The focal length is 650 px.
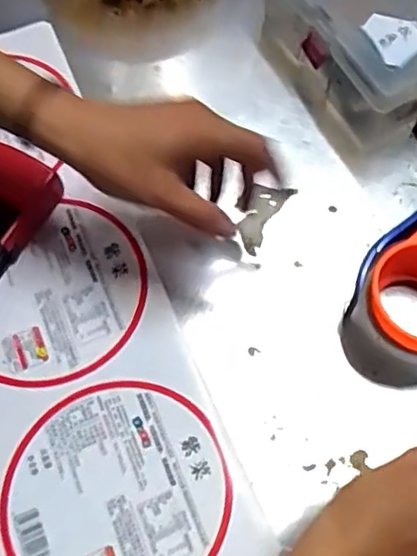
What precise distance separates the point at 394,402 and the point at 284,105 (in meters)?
0.279

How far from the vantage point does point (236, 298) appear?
0.503 metres

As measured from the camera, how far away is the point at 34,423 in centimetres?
46.1

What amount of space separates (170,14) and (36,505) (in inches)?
18.06

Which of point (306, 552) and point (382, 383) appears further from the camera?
point (382, 383)

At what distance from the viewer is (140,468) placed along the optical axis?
1.477 ft

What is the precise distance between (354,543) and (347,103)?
1.189ft

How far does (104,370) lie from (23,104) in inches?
7.63

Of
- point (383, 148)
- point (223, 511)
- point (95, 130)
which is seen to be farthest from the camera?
point (383, 148)

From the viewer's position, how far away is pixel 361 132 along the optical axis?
56.1cm

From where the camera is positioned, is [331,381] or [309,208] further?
[309,208]

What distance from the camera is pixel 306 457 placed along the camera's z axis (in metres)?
0.455

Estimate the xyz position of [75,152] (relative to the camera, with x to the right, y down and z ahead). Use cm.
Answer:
(-8.1, -7.7, 39.7)

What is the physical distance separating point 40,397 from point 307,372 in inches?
7.52

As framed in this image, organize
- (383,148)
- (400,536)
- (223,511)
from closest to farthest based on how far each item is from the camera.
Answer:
(400,536) < (223,511) < (383,148)

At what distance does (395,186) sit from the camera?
0.541 m

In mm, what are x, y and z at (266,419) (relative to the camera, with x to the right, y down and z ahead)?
(41, 100, 463)

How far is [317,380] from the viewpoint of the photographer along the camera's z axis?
1.573 feet

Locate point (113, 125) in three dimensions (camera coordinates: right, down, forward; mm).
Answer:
(-58, -94, 398)

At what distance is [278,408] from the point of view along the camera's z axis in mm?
468

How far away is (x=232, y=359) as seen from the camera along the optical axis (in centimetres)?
48.2

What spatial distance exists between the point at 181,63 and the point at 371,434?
383 mm

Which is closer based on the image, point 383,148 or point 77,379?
point 77,379
